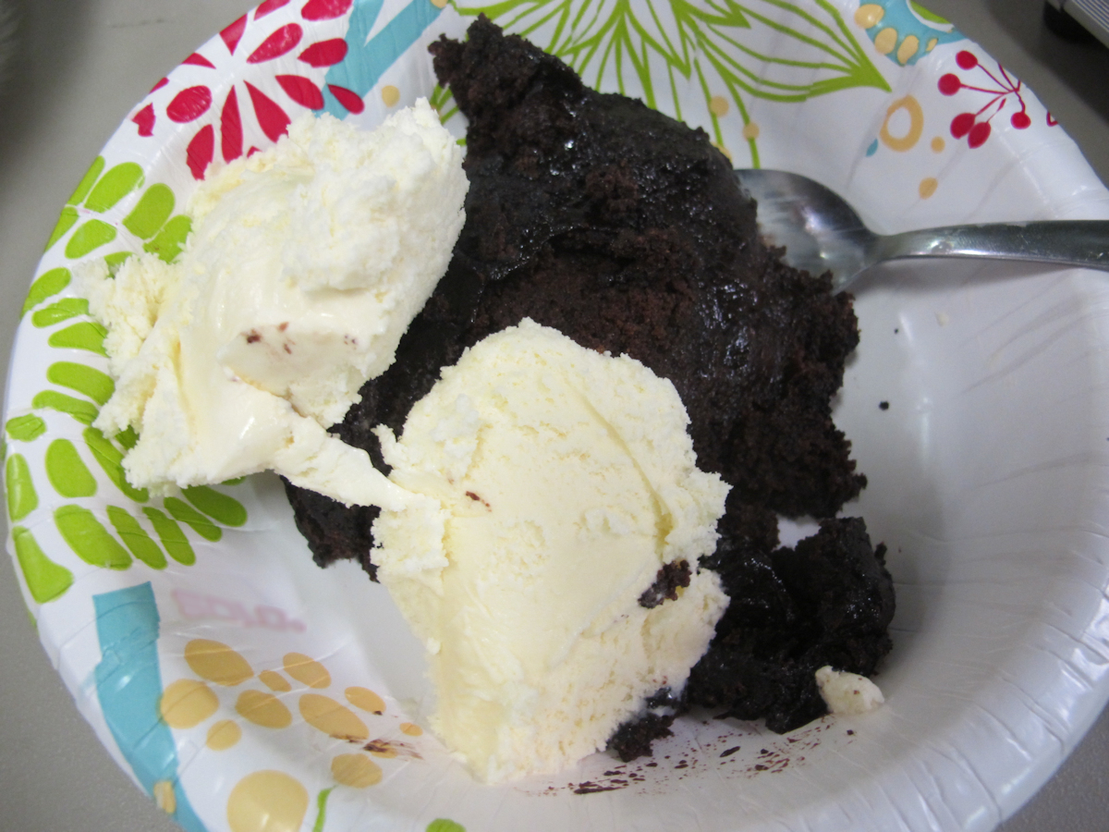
1. Give the range difference of the surface at (357, 40) relative to the vanilla ice cream scoop at pixel (548, 545).
Around 3.6 cm
2. From where the camera sits, does the surface at (88, 645) lie nearer than the surface at (702, 247)? Reply YES or NO.
YES
3. Depth reading at the surface at (1014, 140)?
Around 13.9 cm
4. Any idea how far the vanilla ice cream scoop at pixel (548, 545) is from the surface at (88, 645)?
Around 6.3 cm
5. Distance of the surface at (702, 247) relative to the surface at (357, 40)?
Around 7.9 cm
